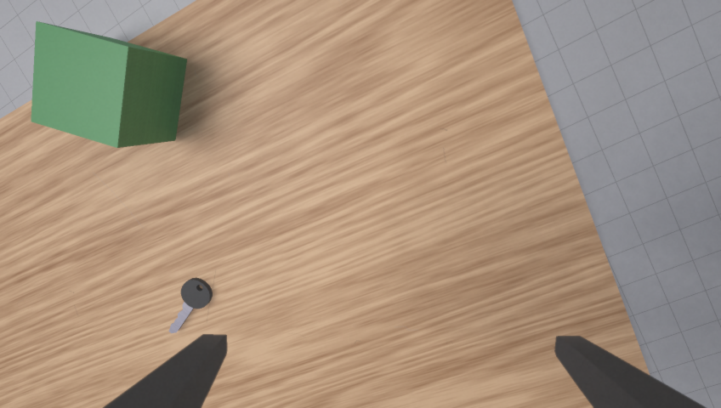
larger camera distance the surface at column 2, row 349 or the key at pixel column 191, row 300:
surface at column 2, row 349
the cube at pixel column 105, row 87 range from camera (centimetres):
18.1
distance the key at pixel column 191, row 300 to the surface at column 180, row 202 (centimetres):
5.9
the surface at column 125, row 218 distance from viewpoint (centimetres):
24.5
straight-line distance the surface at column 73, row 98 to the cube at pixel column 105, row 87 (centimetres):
1.7
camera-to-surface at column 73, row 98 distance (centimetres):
18.4
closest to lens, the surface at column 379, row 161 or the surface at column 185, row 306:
surface at column 379, row 161
